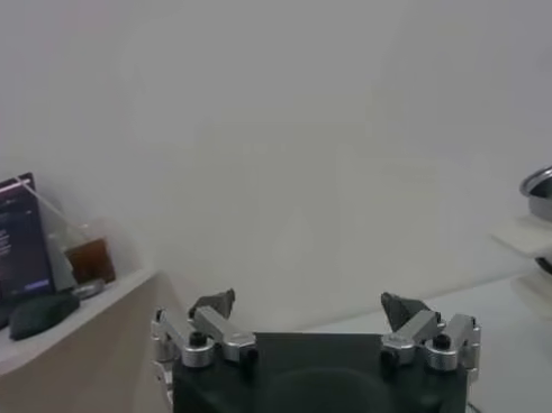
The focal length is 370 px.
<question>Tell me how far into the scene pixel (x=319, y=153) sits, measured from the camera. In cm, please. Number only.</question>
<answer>68</answer>
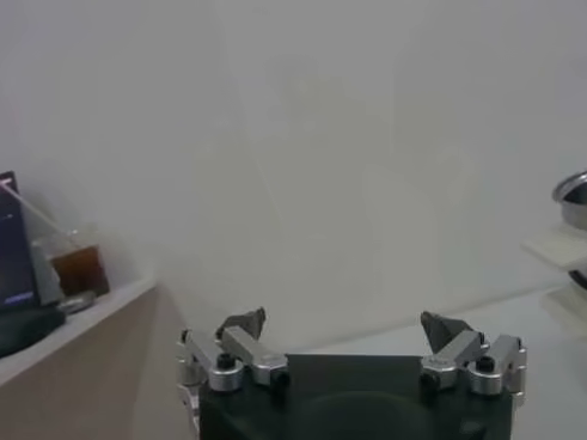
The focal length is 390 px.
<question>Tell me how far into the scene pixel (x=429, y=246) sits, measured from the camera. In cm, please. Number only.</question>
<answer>65</answer>
